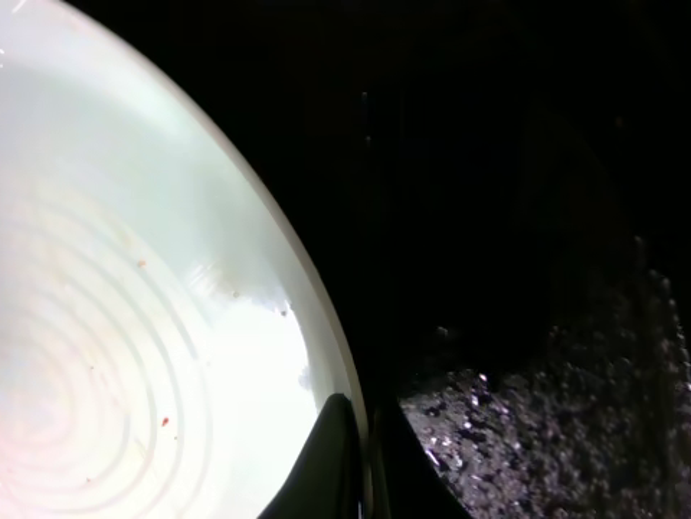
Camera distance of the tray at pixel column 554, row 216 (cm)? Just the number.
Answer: 8.9
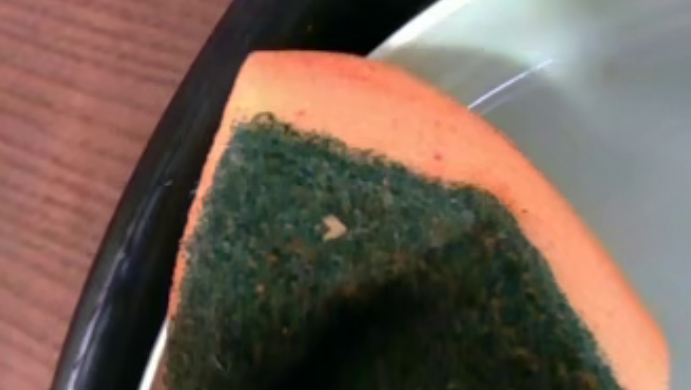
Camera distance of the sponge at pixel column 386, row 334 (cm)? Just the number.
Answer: 7.7
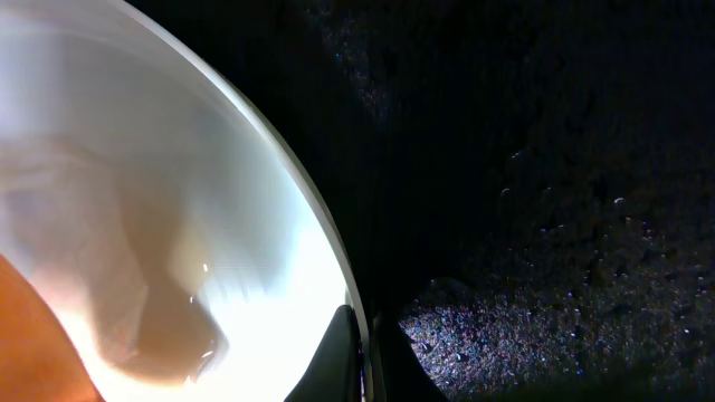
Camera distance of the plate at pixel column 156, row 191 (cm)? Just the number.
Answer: 10.6
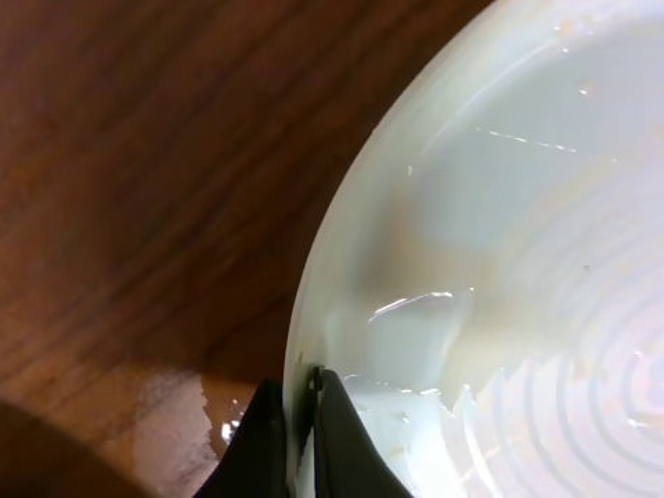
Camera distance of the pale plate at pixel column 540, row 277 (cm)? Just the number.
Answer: 9.8
